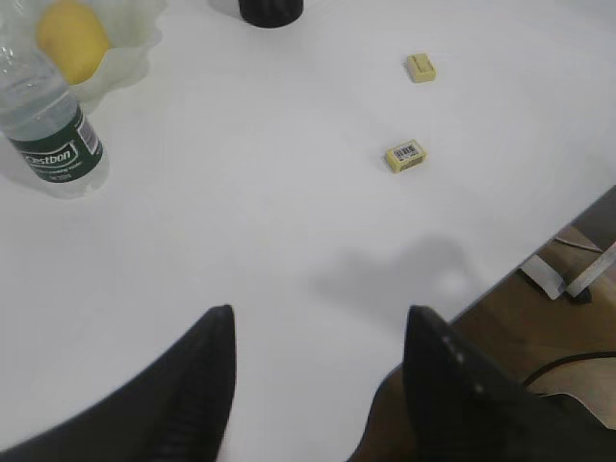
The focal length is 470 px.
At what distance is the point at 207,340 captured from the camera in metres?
0.10

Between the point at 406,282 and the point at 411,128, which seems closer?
the point at 406,282

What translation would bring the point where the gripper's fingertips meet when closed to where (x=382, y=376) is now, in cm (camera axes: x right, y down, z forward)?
(5.0, 8.2, 21.2)

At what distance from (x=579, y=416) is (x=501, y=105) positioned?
1.873 ft

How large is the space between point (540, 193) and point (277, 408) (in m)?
0.28

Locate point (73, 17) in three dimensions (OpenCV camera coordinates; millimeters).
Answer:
(-234, -196, 477)

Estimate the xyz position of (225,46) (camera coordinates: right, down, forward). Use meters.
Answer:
(-0.093, -0.188, 0.536)

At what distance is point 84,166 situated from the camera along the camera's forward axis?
39.9 centimetres

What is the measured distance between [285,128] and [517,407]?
16.14 inches

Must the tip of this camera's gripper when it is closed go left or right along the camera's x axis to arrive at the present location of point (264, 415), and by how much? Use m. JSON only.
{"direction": "left", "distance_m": 0.032}

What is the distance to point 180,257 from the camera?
1.266 ft

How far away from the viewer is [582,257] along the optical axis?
1.07 meters

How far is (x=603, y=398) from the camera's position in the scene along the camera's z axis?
3.109 ft

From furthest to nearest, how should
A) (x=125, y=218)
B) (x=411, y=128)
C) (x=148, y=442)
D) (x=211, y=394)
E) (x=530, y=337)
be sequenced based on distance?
(x=530, y=337) > (x=411, y=128) > (x=125, y=218) > (x=211, y=394) > (x=148, y=442)

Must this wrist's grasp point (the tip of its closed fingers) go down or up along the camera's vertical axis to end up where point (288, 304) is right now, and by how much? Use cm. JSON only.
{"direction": "down", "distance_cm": 3.8}

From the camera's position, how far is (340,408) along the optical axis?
0.32 m

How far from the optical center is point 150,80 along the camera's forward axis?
19.94 inches

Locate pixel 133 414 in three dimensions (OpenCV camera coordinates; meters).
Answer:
(-0.026, 0.030, 0.072)

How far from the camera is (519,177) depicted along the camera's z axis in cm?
42.7

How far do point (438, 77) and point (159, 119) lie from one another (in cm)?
29.2

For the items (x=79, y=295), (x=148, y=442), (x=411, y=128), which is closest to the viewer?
(x=148, y=442)

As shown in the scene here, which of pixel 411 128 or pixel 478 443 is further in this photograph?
pixel 411 128

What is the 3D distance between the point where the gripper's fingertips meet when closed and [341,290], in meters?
0.25

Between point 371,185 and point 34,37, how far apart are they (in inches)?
16.15

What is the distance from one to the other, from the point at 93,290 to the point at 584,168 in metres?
0.43

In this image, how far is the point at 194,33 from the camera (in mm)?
550

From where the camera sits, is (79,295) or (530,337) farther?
(530,337)
